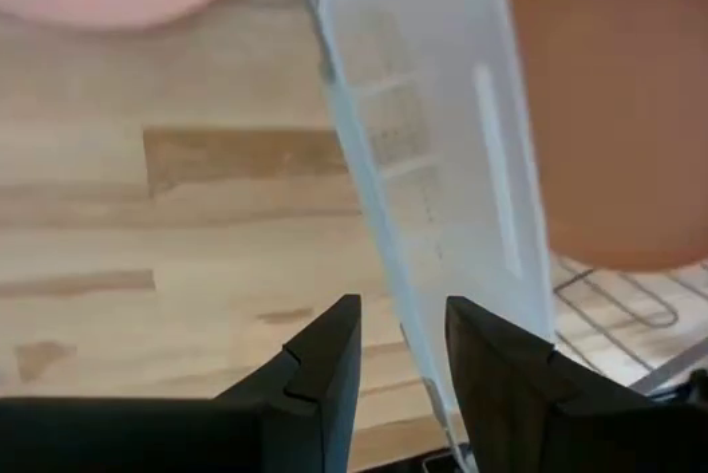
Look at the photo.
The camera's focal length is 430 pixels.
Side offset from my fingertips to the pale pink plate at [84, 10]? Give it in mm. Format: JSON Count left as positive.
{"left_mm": 156}
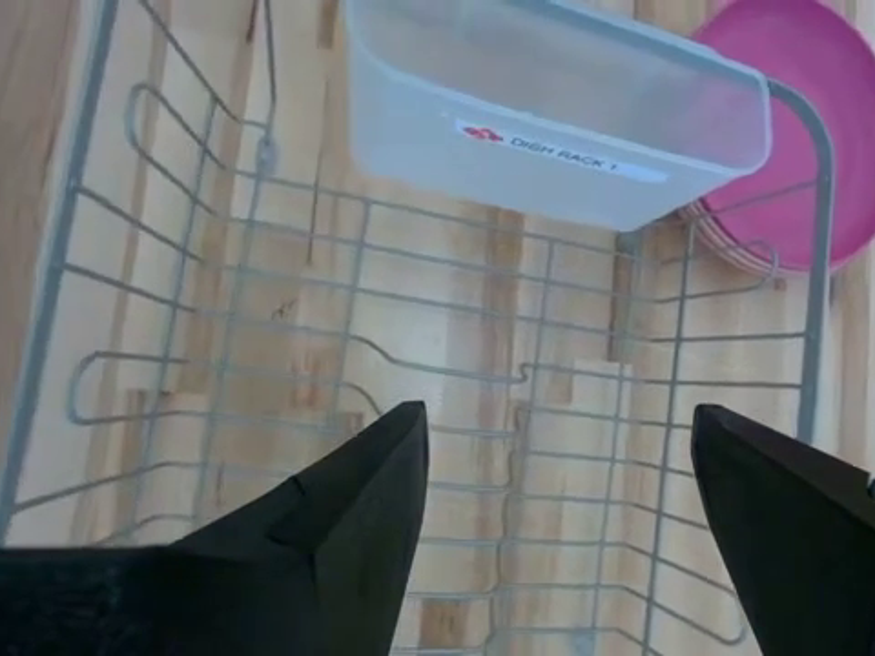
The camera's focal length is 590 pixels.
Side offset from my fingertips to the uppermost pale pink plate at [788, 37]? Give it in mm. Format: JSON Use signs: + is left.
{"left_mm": -187}
